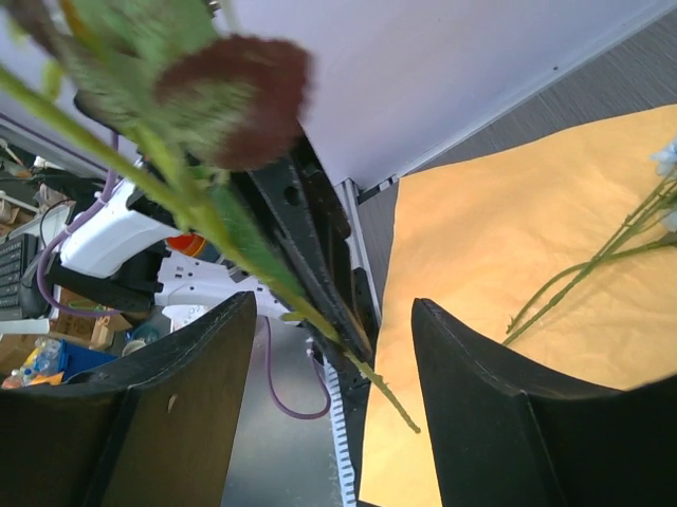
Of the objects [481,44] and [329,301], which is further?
[481,44]

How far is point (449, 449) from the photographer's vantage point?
98 millimetres

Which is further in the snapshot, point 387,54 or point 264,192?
point 387,54

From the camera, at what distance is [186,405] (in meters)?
0.08

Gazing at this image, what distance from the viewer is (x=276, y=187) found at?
0.19 metres

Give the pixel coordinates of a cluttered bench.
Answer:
(54,338)

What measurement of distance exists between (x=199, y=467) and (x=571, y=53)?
805 millimetres

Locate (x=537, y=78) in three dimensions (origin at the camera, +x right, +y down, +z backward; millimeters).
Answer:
(328, -289, -680)

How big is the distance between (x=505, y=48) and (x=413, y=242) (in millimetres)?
342

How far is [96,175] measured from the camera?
2.310ft

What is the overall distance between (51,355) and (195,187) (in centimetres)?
236.8

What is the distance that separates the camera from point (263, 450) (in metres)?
0.71

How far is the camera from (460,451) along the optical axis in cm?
9.0

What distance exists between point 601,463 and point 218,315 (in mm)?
95

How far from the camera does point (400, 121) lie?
0.74 metres

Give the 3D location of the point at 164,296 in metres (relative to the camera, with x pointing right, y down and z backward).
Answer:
(-0.228, 0.056, -0.535)

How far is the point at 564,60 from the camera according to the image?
0.67 metres

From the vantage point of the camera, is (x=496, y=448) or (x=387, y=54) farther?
(x=387, y=54)
